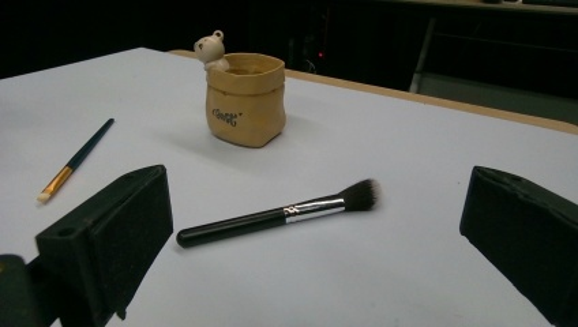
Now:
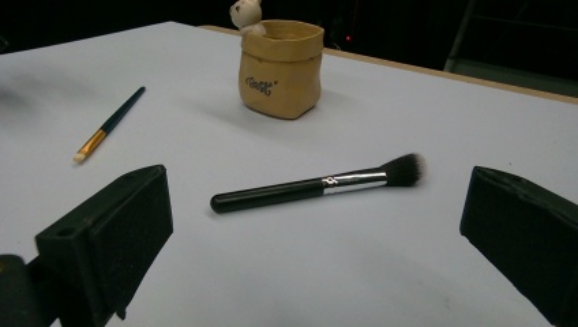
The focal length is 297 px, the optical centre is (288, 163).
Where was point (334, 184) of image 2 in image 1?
[295, 213]
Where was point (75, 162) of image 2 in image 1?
[40, 202]
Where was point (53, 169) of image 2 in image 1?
[16, 211]
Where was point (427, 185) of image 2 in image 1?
[383, 209]
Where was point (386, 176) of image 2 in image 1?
[344, 202]
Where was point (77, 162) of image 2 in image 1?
[41, 202]
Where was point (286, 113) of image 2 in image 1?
[253, 142]
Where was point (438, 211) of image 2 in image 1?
[392, 234]
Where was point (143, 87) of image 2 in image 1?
[112, 119]
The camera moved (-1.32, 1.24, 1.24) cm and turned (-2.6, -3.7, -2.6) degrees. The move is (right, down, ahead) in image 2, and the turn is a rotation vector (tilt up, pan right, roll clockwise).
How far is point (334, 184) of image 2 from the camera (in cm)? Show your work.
In image 1: (295, 213)
Lens distortion: small
With the camera's turn undone = (295, 213) rotated by (2.6, 3.7, 2.6) degrees = (312, 200)
Disparity in x = 312 − 334 = -22 px
Pixels from centre = 312 − 288 = 24 px
Depth = (focal length × move right − pixels from centre × move ahead) / disparity = (297 × (-1.32) − 24 × 1.24) / (-22) = (-392.04 − 29.76) / (-22) = -421.8 / (-22) = 19.2 cm
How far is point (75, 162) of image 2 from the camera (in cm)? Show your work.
In image 1: (40, 202)
Lens distortion: small
With the camera's turn undone = (40, 202) rotated by (2.6, 3.7, 2.6) degrees = (71, 177)
Disparity in y = 177 − 162 = 15 px
Pixels from centre = 177 − 163 = 14 px
Depth = (focal length × move down − pixels from centre × move ahead) / disparity = (297 × 1.24 − 14 × 1.24) / 15 = (368.28 − 17.36) / 15 = 350.92 / 15 = 23.4 cm
